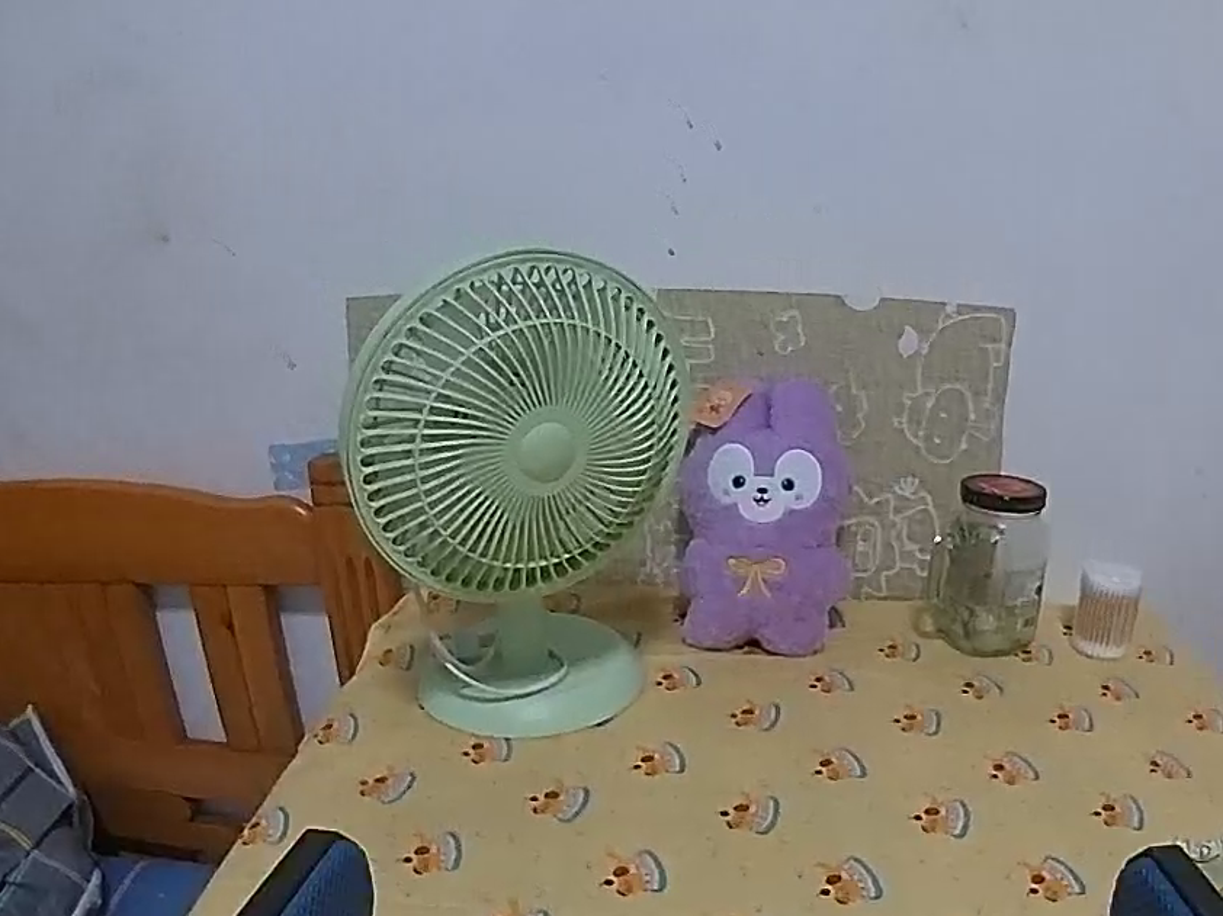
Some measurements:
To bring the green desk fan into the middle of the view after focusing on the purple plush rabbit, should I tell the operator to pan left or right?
Left.
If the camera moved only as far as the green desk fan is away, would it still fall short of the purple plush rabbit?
Yes.
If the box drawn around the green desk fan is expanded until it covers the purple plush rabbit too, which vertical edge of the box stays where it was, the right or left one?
Left.
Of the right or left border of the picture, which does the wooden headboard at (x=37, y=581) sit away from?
Right.
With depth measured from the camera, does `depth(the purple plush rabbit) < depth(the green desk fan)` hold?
No.
